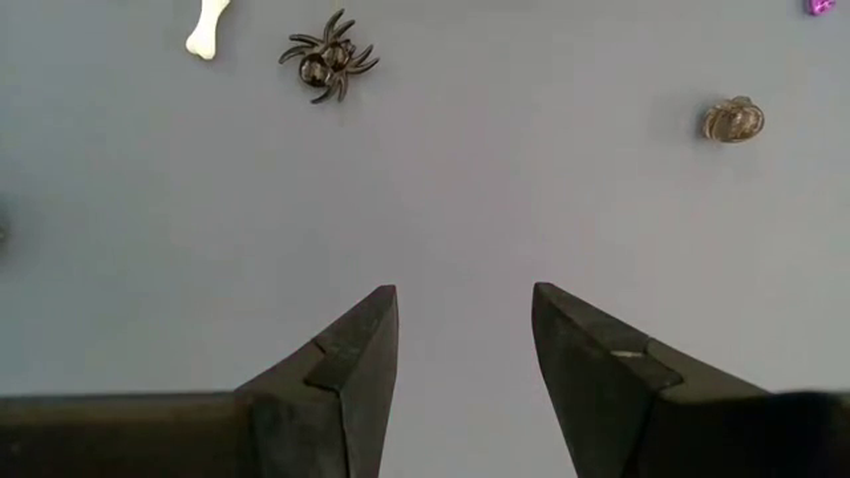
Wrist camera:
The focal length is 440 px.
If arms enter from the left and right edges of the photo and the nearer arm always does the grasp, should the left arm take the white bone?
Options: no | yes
yes
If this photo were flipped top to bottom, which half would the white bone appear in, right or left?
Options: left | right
left
